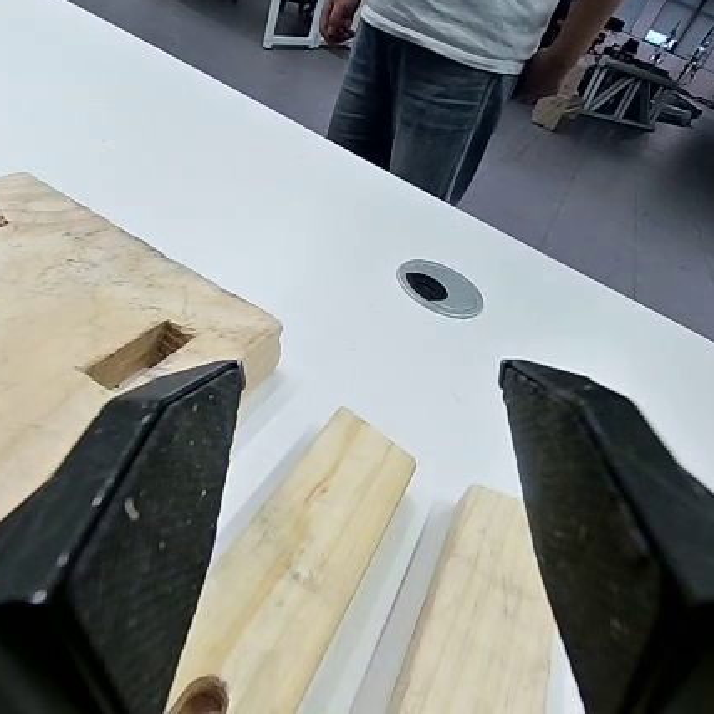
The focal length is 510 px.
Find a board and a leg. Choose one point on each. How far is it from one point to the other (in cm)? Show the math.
Board: pixel (276, 592), depth ≈ 13.1 cm
Leg: pixel (447, 102), depth ≈ 90.7 cm
Offset across the image ≈ 51.9 cm
Depth offset = 90.7 − 13.1 = 77.6 cm
Total distance = √(offset across the image² + depth offset²) = √(51.9² + 77.6²) = 93.4 cm
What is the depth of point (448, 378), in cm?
25.6
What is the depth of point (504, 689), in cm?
13.2
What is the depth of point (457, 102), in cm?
90.6
